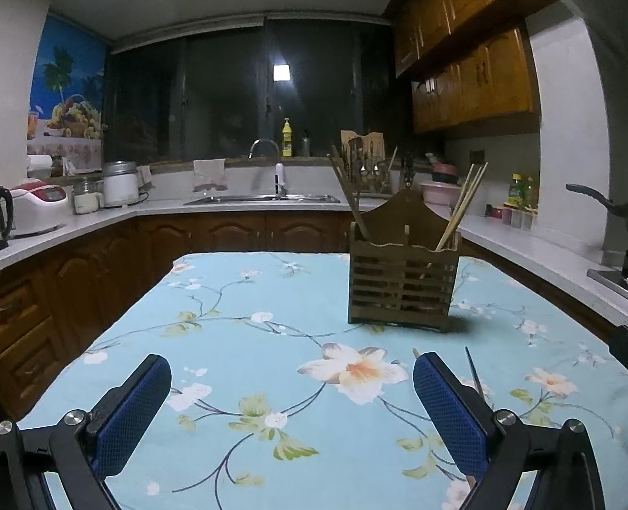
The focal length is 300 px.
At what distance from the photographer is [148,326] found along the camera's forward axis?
1.175 ft

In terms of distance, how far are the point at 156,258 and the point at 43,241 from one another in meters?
0.728

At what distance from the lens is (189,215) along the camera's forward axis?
1.370m

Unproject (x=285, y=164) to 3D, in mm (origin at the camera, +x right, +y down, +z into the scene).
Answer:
(-176, -587, 1850)

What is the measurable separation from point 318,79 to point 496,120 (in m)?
1.319

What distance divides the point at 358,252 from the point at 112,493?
1.205ft

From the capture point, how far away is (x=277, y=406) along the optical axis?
23.9cm

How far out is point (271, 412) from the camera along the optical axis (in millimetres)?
232

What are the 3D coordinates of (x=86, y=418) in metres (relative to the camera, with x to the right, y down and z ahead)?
(-0.062, 0.045, 0.054)

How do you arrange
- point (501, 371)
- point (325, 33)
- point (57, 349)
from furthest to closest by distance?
point (325, 33), point (57, 349), point (501, 371)

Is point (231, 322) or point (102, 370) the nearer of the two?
point (102, 370)

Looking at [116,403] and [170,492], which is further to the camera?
[170,492]

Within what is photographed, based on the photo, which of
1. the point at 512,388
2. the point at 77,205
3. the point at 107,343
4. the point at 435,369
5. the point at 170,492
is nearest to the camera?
the point at 435,369

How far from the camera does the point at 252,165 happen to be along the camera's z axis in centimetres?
185.3

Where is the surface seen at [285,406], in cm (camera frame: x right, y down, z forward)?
(-2.4, 13.6, 24.1)

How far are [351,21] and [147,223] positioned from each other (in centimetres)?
206.7

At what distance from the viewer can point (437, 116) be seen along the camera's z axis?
1.515 meters

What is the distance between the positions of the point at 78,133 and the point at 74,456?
7.699 ft

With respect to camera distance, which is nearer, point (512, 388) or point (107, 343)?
point (512, 388)

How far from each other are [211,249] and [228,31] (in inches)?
68.91

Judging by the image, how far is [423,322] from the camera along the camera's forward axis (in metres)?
0.381

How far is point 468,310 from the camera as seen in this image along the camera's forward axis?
43.2 cm

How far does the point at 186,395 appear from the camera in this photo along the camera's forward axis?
240 mm
